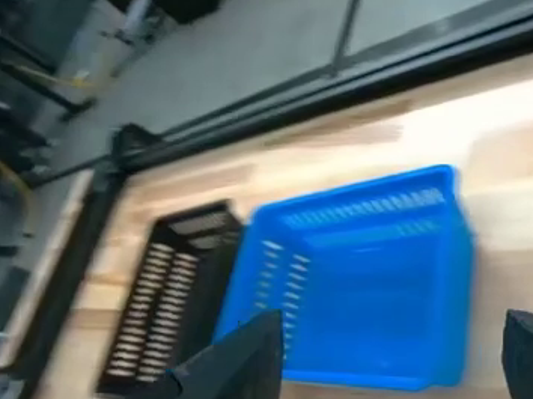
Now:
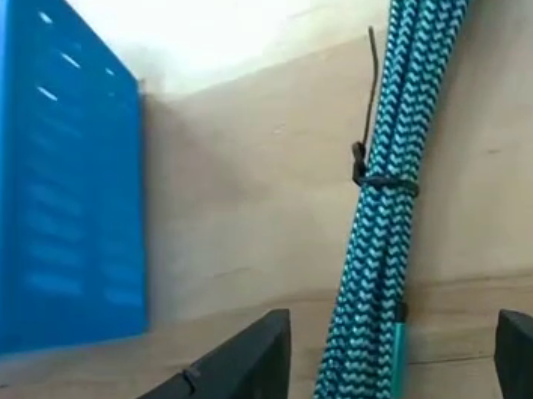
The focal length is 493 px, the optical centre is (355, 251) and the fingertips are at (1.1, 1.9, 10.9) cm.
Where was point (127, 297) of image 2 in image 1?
[456, 364]
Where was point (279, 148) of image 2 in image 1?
out of view
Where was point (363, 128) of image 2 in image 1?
out of view
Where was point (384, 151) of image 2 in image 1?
out of view
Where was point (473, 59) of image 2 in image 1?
out of view
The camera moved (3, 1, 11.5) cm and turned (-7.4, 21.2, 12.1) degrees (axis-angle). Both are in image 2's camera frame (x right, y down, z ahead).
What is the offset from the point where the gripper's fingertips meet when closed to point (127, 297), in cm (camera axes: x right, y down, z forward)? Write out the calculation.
In image 1: (456, 364)
Lens distortion: small
Corrected for the turn = (456, 364) rotated by (7.4, -21.2, -12.1) degrees = (287, 294)
Shift in x = 287 - 127 = 160 px
Pixels from centre = 287 - 355 = -68 px
Depth = (focal length * move right - pixels from centre * move ahead) / shift = (493 * 3 - (-68) * 11.5) / 160 = (1479 - (-782)) / 160 = 2261 / 160 = 14.1 cm
Right of the camera = (x - centre x) * depth / focal length = (127 - 355) * 14.1 / 493 = -6.5 cm
Down from the camera = (y - centre y) * depth / focal length = (297 - 251) * 14.1 / 493 = 1.3 cm
Offset = (right, down, depth) - fingertips = (-6.5, 1.3, 14.1) - (1.1, 1.9, 10.9) = (-7.6, -0.6, 3.2) cm
Between the fingers? no
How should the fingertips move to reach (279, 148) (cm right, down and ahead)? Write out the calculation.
In image 1: out of view, so can't triangulate
Estimated depth: about 15.0 cm
Right of the camera = (x - centre x) * depth / focal length = (279 - 355) * 15.0 / 493 = -2.3 cm
Down from the camera = (y - centre y) * depth / focal length = (148 - 251) * 15.0 / 493 = -3.1 cm
Offset = (right, down, depth) - fingertips = (-2.3, -3.1, 15.0) - (1.1, 1.9, 10.9) = (-3.4, -5.0, 4.1) cm
Between the fingers? no
